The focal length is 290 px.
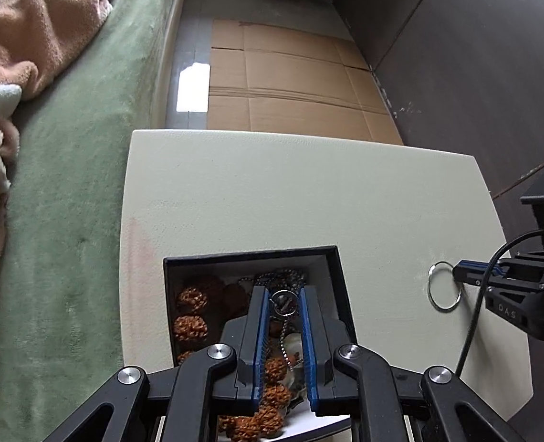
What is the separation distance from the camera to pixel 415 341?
0.743 feet

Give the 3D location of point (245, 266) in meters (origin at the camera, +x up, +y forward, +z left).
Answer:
(-0.027, 0.175, 0.016)

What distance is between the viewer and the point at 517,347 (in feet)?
0.801

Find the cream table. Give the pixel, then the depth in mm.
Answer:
(280,183), 254 mm

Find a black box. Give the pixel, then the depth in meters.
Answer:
[251,258], 0.169 meters

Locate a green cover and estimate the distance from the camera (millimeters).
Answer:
(89, 173), 213 millimeters

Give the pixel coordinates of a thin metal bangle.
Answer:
[445,286]

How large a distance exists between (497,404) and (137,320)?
0.378 meters

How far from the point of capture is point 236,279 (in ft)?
0.597

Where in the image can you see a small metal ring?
(283, 301)

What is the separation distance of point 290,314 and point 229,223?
88mm

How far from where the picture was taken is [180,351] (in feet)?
0.440

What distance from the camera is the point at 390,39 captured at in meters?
0.954

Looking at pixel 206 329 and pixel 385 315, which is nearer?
pixel 206 329

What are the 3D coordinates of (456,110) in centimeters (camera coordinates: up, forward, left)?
(33.4, 71.1, -55.4)

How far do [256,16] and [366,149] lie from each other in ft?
3.888

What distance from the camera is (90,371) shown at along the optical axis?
0.520ft

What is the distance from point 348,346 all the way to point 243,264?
0.336 ft

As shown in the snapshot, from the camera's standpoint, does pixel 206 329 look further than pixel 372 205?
No

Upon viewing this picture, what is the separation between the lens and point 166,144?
240mm

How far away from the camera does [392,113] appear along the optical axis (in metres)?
1.011

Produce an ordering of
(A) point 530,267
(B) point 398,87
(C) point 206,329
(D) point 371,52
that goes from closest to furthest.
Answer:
(C) point 206,329, (A) point 530,267, (B) point 398,87, (D) point 371,52
